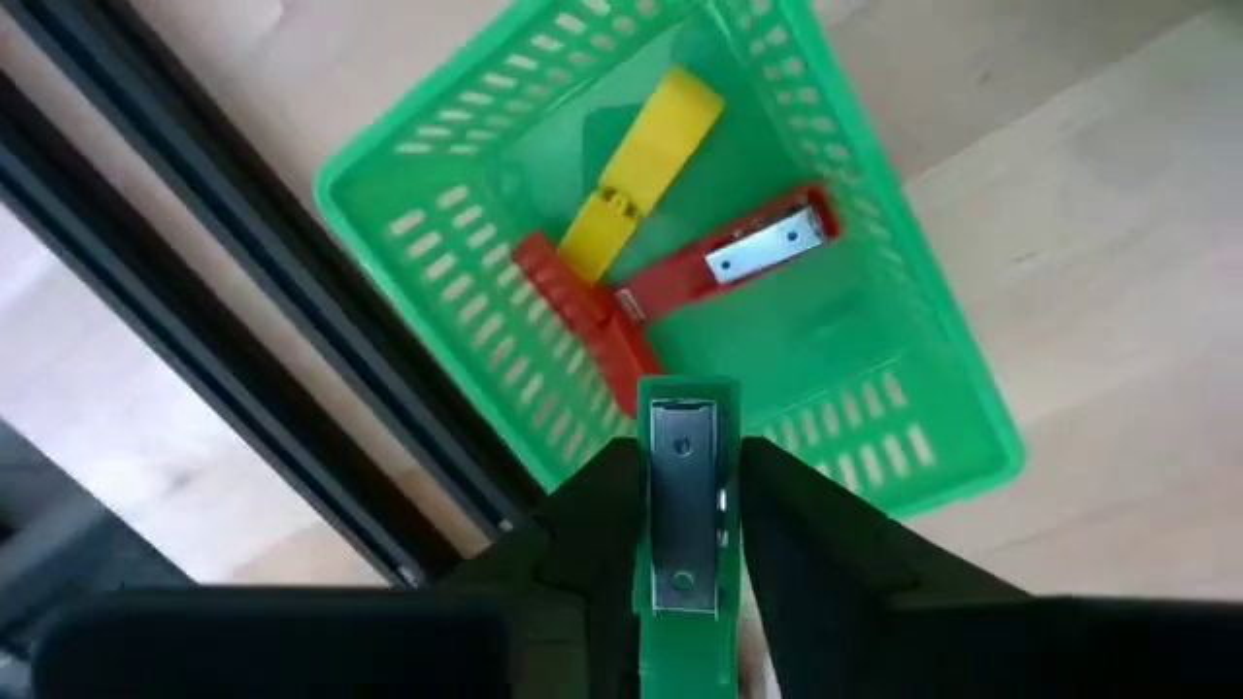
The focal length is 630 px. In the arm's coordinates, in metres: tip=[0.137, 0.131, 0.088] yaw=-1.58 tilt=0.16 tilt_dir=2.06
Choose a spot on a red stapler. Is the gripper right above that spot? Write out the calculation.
Red stapler: at (729, 263)
Spot straight below the gripper: (685, 465)
Error right in the image ~ 0.008 m
Error up in the image ~ 0.011 m
Image right, in the arm's axes = (cos(yaw), sin(yaw)) = (cos(-1.58), sin(-1.58)) = (-0.009, -1.000)
Image up, in the arm's axes = (-sin(yaw), cos(yaw)) = (1.000, -0.009)
Move = error right * image right + error up * image up = 0.008 * (-0.009, -1.000) + 0.011 * (1.000, -0.009) = (0.011, -0.008) m
Target = tip + move = (0.137, 0.131) + (0.011, -0.008) = (0.148, 0.123) m
Distance to move = sqrt(0.011**2 + (-0.008)**2) = 0.014 m
Lined up (within 0.02 m)? 0.014 < 0.02, so yes
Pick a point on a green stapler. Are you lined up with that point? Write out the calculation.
Green stapler: at (684, 466)
Spot straight below the gripper: (685, 465)
Error right in the image ~ 0.001 m
Error up in the image ~ 0.006 m
Image right, in the arm's axes = (cos(yaw), sin(yaw)) = (cos(-1.58), sin(-1.58)) = (-0.009, -1.000)
Image up, in the arm's axes = (-sin(yaw), cos(yaw)) = (1.000, -0.009)
Move = error right * image right + error up * image up = 0.001 * (-0.009, -1.000) + 0.006 * (1.000, -0.009) = (0.006, -0.001) m
Target = tip + move = (0.137, 0.131) + (0.006, -0.001) = (0.143, 0.130) m
Distance to move = sqrt(0.006**2 + (-0.001)**2) = 0.006 m
Lined up (within 0.02 m)? 0.006 < 0.02, so yes
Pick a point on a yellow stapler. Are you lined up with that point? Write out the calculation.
Yellow stapler: at (632, 166)
Spot straight below the gripper: (685, 465)
Error right in the image ~ -0.020 m
Error up in the image ~ 0.039 m
Image right, in the arm's axes = (cos(yaw), sin(yaw)) = (cos(-1.58), sin(-1.58)) = (-0.009, -1.000)
Image up, in the arm's axes = (-sin(yaw), cos(yaw)) = (1.000, -0.009)
Move = error right * image right + error up * image up = -0.020 * (-0.009, -1.000) + 0.039 * (1.000, -0.009) = (0.039, 0.020) m
Target = tip + move = (0.137, 0.131) + (0.039, 0.020) = (0.176, 0.151) m
Distance to move = sqrt(0.039**2 + 0.020**2) = 0.044 m
Lined up (within 0.02 m)? 0.044 >= 0.02, so no
